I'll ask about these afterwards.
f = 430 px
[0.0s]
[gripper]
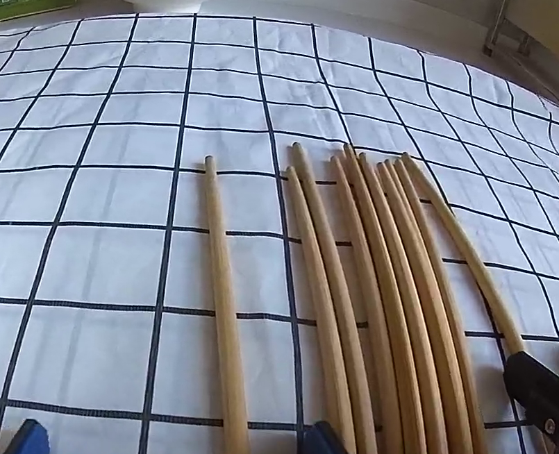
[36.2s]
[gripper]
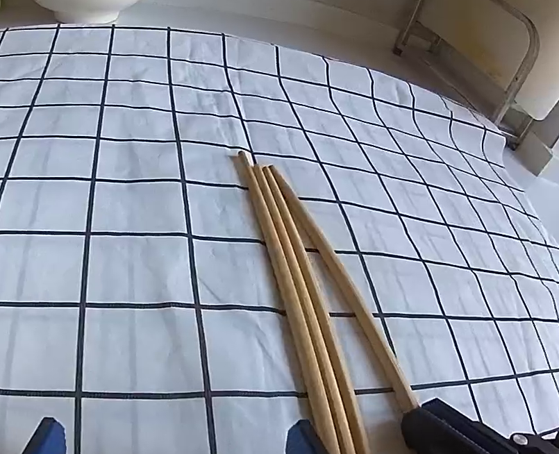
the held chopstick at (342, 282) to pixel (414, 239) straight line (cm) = 8.2
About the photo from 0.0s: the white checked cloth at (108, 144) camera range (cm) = 20.2
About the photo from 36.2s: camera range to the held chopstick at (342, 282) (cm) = 21.2
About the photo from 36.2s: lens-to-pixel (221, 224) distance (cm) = 21.1
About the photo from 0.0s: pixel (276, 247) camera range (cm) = 17.0
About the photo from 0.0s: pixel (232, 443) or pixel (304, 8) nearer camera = pixel (232, 443)
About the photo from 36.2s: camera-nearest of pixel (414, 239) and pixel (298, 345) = pixel (298, 345)
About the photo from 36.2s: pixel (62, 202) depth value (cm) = 18.9
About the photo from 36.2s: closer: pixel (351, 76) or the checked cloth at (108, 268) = checked cloth at (108, 268)
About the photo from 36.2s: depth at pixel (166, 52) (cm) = 32.7
